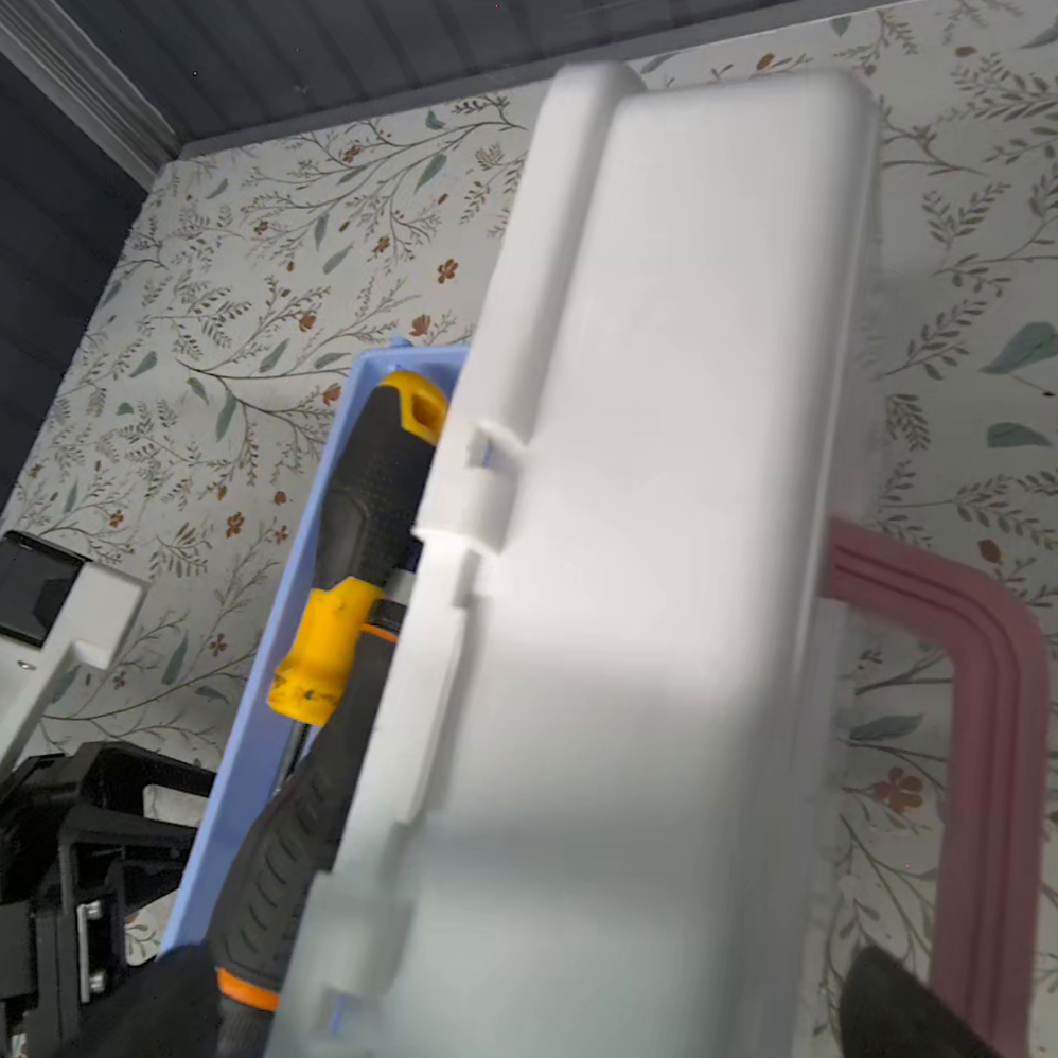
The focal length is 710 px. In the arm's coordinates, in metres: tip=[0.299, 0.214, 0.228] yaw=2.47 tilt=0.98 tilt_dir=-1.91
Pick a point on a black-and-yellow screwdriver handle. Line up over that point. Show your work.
Black-and-yellow screwdriver handle: at (305, 695)
Going straight down, the gripper lands at: (531, 986)
Gap right in the picture ≈ -0.079 m
Gap up in the picture ≈ 0.058 m
Picture right, in the arm's axes = (cos(yaw), sin(yaw)) = (cos(2.47), sin(2.47)) = (-0.783, 0.622)
Picture up, in the arm's axes = (-sin(yaw), cos(yaw)) = (-0.622, -0.783)
Move = gap right × picture right + gap up × picture up = -0.079 × (-0.783, 0.622) + 0.058 × (-0.622, -0.783) = (0.026, -0.095) m
Target = tip + move = (0.299, 0.214) + (0.026, -0.095) = (0.325, 0.119) m
Distance to move = √(0.026² + (-0.095)²) = 0.098 m
Lined up already (within 0.02 m)? 0.098 ≥ 0.02, so no
